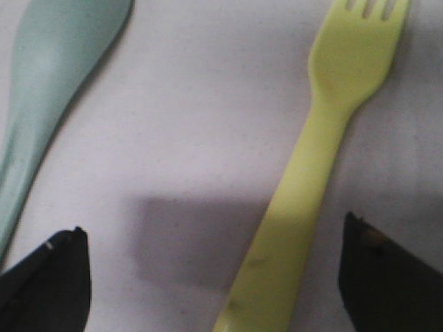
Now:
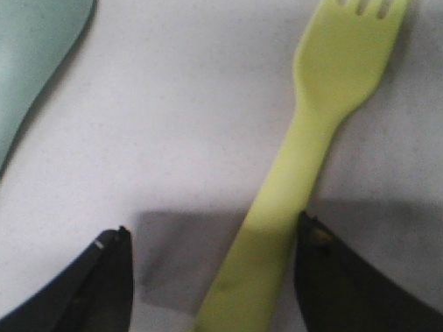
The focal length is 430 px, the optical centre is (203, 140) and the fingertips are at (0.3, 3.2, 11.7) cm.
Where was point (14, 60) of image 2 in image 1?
[61, 54]
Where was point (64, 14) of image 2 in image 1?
[105, 14]
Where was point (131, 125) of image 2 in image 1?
[161, 113]
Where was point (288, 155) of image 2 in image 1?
[306, 143]
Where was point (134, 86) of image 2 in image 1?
[164, 78]
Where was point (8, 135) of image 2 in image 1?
[52, 120]
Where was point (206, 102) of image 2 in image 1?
[228, 93]
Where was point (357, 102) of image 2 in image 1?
[367, 95]
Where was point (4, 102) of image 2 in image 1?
[51, 91]
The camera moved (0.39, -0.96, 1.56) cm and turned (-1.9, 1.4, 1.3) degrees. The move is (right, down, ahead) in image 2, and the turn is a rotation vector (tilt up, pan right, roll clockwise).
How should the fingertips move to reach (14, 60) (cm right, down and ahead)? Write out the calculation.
Same point in image 1: (61, 54)
Lens distortion: small
Without the rotation = (61, 54) rotated by (1.9, -1.4, -1.3) degrees = (46, 42)
Parallax in x = 46 - 14 = 32 px
Pixels from centre = 46 - 203 = -157 px
Depth = (focal length · move right - pixels from centre · move ahead) / parallax = (430 · 0.39 - (-157) · 1.56) / 32 = (167.7 - (-244.92)) / 32 = 412.62 / 32 = 12.9 cm
Right of the camera = (x - centre x) · depth / focal length = (14 - 203) · 12.9 / 430 = -5.7 cm
Down from the camera = (y - centre y) · depth / focal length = (60 - 140) · 12.9 / 430 = -2.4 cm
Offset = (right, down, depth) - fingertips = (-5.7, -2.4, 12.9) - (0.3, 3.2, 11.7) = (-6.0, -5.6, 1.2) cm
Would the fingertips close on that exact spot? no
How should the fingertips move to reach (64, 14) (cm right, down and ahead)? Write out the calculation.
Same point in image 1: (105, 14)
Lens distortion: small
Without the rotation = (105, 14) rotated by (1.9, -1.4, -1.3) degrees = (90, 0)
Parallax in x = 90 - 64 = 26 px
Pixels from centre = 90 - 203 = -113 px
Depth = (focal length · move right - pixels from centre · move ahead) / parallax = (430 · 0.39 - (-113) · 1.56) / 26 = (167.7 - (-176.28)) / 26 = 343.98 / 26 = 13.2 cm
Right of the camera = (x - centre x) · depth / focal length = (64 - 203) · 13.2 / 430 = -4.3 cm
Down from the camera = (y - centre y) · depth / focal length = (14 - 140) · 13.2 / 430 = -3.9 cm
Offset = (right, down, depth) - fingertips = (-4.3, -3.9, 13.2) - (0.3, 3.2, 11.7) = (-4.6, -7.1, 1.5) cm
Would the fingertips close on that exact spot? no
